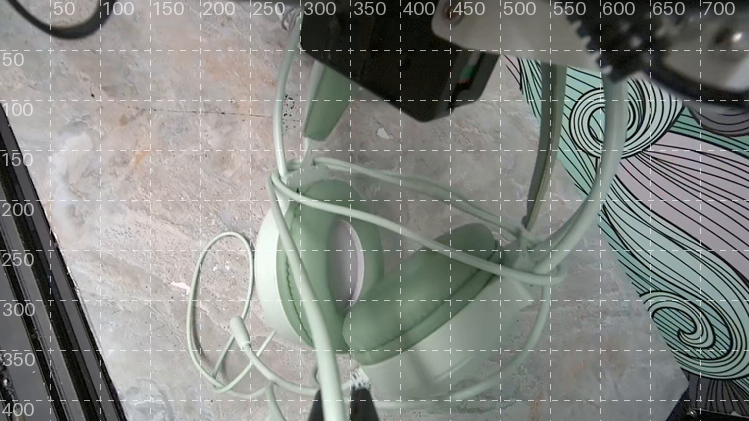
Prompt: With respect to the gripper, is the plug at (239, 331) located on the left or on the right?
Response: left

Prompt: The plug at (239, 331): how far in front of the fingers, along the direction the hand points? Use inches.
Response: roughly 8.7 in

